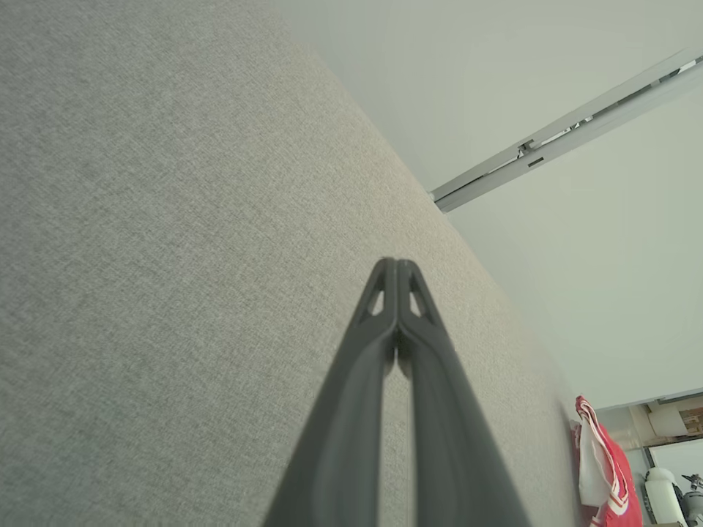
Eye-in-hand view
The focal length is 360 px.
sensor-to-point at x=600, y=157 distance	71 cm
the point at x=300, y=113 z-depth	32 cm
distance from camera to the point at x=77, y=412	15 cm
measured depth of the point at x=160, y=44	23 cm
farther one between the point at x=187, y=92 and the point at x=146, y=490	the point at x=187, y=92
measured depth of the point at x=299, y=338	23 cm
